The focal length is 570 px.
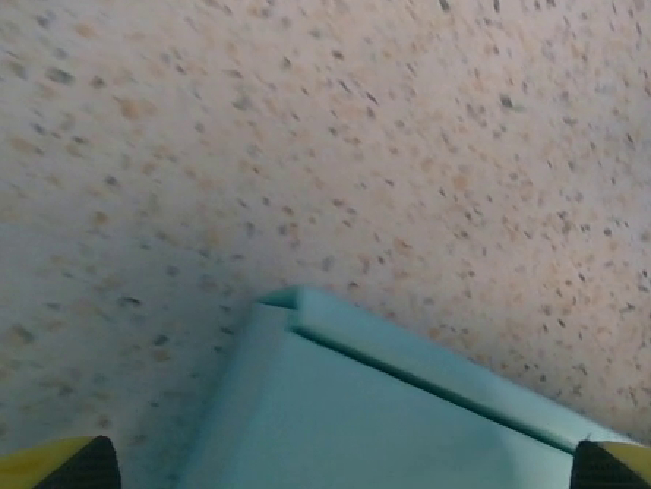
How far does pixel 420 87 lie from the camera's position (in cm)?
14.9

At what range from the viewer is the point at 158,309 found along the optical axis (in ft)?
0.418

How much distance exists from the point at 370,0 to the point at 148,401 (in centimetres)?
11.2

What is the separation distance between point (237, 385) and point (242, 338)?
0.011m

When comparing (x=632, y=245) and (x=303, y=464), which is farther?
(x=632, y=245)

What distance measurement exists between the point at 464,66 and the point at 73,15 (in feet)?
0.318

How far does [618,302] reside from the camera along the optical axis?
0.160 m

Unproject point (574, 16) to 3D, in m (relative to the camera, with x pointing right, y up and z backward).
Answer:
(0.072, 0.066, -0.165)

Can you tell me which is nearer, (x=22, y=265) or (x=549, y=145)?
(x=22, y=265)

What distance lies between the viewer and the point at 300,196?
0.454 feet

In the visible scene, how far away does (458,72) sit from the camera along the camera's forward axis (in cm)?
15.3

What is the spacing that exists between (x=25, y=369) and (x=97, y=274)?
0.080ft

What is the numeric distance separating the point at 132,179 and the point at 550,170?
4.34 inches

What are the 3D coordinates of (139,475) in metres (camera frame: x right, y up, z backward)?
(-0.041, -0.050, -0.123)

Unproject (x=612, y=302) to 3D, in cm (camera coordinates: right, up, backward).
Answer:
(8.2, -1.6, -16.0)

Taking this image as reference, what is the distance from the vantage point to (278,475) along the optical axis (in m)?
0.121

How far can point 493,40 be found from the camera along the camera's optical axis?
157 millimetres

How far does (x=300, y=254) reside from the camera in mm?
137

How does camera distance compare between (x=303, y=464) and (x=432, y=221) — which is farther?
(x=432, y=221)

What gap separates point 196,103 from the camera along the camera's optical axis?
0.134 m

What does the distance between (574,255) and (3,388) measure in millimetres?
145
